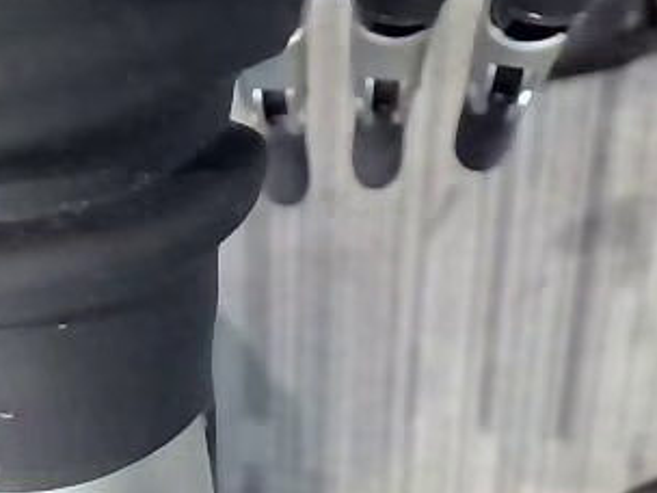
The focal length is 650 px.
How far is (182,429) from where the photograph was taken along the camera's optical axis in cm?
6.9

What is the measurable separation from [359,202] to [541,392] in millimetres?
246

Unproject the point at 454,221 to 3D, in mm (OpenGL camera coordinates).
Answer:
(117, 23, -598)

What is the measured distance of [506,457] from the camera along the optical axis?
600 millimetres

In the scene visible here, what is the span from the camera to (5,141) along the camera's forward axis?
0.04 meters

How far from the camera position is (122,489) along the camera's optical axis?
67 mm

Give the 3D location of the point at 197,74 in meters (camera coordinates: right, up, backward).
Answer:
(-0.009, 0.012, -0.047)

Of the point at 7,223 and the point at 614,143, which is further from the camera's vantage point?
the point at 614,143

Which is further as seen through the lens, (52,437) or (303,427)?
(303,427)

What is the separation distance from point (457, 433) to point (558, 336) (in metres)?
0.14

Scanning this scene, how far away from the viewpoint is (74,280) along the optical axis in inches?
2.00

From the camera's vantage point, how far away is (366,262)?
2.070ft

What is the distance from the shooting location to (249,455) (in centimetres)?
69.0

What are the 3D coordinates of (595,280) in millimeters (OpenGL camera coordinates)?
(237, -30, -560)

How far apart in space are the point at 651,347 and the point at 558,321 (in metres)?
0.08

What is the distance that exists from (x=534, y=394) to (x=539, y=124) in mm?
245

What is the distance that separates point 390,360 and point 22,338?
1.942 ft

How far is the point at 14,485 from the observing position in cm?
6.2

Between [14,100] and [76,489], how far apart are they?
0.04 m

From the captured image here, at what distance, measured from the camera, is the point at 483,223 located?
0.59 m
